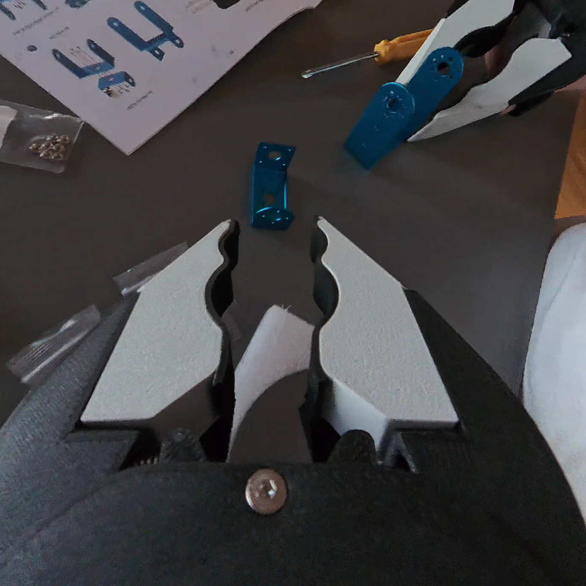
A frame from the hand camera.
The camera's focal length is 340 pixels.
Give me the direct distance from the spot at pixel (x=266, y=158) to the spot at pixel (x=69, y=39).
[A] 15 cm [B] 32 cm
A

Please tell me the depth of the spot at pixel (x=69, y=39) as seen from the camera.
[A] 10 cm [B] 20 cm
B

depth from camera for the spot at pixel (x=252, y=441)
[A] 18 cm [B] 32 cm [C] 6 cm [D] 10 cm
A

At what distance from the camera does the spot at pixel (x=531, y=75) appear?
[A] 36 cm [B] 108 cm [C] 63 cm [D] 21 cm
D

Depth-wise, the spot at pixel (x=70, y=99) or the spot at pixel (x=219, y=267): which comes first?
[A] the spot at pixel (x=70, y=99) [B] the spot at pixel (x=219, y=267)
B

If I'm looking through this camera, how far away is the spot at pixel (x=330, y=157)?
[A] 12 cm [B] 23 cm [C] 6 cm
B

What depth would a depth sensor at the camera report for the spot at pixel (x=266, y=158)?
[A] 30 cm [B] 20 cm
B

